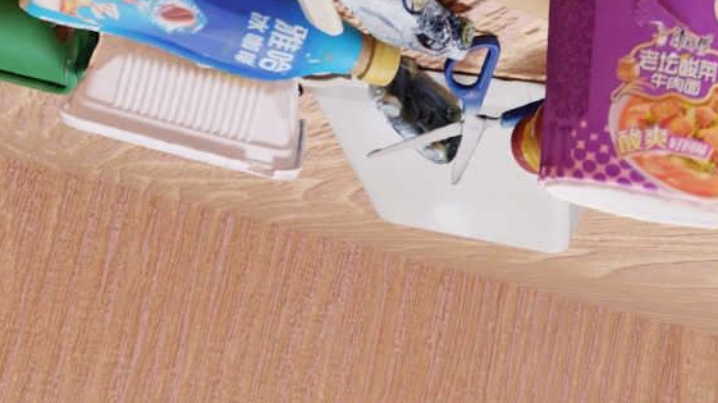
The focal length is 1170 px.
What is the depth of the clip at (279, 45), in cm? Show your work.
Edge pixels: (197, 60), (362, 35)
Actual size ≈ 10.4 cm
Size in pixels = √((362 − 197)² + (60 − 35)²) = 167 px
Distance = focal length × actual size ÷ size in pixels = 1170 × 10.4 ÷ 167 = 72.9 cm
